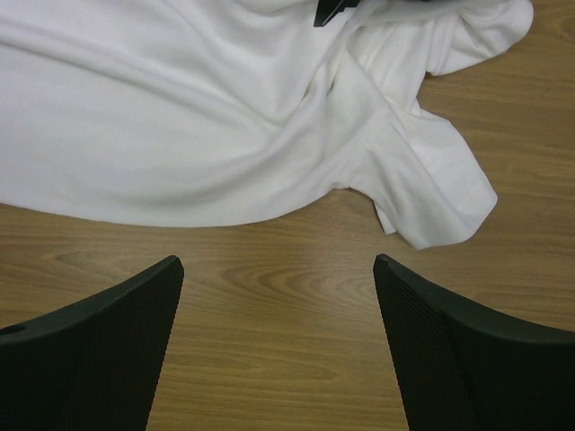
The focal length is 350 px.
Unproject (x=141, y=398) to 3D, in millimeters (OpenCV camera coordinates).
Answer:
(-47, 57, 110)

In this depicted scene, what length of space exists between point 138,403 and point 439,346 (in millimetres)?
90

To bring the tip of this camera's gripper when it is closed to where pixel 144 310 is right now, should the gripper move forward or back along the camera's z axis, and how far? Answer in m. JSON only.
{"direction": "back", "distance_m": 0.037}

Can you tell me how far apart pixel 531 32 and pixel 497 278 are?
0.616ft

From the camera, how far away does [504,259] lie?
0.280 meters

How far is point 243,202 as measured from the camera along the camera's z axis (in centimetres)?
26.7

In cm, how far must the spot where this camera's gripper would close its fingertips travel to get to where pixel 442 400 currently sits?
8.1

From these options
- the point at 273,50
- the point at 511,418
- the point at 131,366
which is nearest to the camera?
the point at 511,418

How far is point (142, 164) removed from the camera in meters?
0.260

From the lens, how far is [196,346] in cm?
28.2

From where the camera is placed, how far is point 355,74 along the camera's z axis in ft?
0.773

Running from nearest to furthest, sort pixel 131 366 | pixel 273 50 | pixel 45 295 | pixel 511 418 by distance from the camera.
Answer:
1. pixel 511 418
2. pixel 131 366
3. pixel 273 50
4. pixel 45 295

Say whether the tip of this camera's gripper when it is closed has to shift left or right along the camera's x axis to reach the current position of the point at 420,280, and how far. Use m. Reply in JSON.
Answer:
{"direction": "right", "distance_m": 0.048}

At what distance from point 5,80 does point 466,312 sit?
12.57 inches

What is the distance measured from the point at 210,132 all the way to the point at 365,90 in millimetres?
113

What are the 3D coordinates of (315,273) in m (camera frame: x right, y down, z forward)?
(0.020, 0.044, 0.277)

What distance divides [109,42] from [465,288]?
0.327 m

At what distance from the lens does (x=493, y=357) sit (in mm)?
63

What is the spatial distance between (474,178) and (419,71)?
90 millimetres

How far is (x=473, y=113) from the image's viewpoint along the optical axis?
26.3cm

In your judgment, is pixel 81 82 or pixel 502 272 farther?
pixel 502 272

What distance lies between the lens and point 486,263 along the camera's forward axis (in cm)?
28.0

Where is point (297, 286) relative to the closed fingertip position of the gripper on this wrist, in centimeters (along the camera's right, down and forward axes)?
(1.2, 3.5, 12.9)

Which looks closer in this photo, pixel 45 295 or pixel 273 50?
pixel 273 50

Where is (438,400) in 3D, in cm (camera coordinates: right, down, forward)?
(3.7, 4.6, 8.7)

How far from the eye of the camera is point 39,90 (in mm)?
251

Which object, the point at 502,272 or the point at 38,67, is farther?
the point at 502,272
